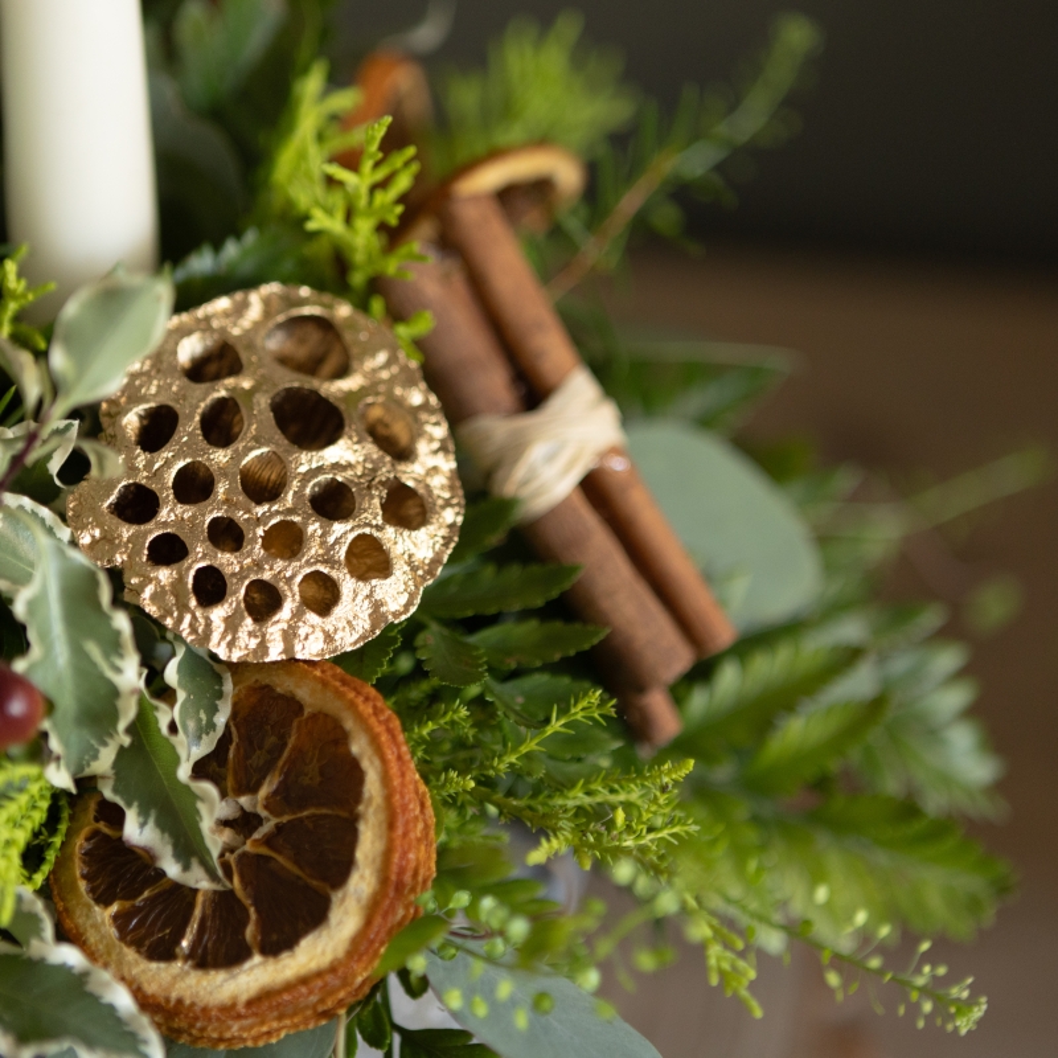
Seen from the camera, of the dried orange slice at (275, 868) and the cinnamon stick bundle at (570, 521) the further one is the cinnamon stick bundle.
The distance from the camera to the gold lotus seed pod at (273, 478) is 224 millimetres.
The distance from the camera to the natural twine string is 248 millimetres.
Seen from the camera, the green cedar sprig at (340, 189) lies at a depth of 249 millimetres.
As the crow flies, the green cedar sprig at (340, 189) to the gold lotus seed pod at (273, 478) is 54 millimetres.
